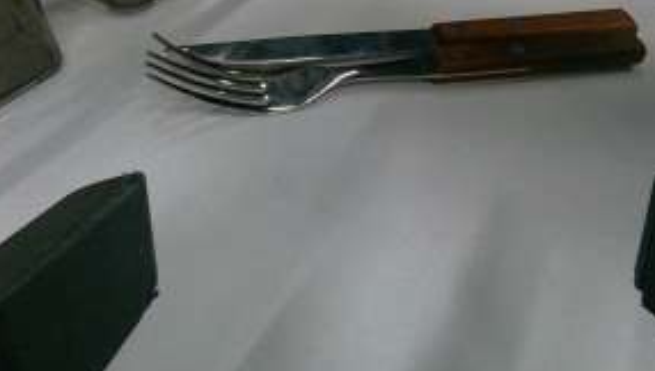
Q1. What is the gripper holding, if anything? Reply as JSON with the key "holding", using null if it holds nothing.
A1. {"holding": null}

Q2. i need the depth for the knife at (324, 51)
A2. 19.3cm

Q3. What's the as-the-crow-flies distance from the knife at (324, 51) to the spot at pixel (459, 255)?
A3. 9.5cm

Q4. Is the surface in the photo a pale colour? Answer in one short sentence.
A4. Yes, the surface is a pale whitish grey.

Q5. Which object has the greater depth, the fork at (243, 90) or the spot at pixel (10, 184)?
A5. the fork at (243, 90)

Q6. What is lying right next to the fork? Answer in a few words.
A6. A knife

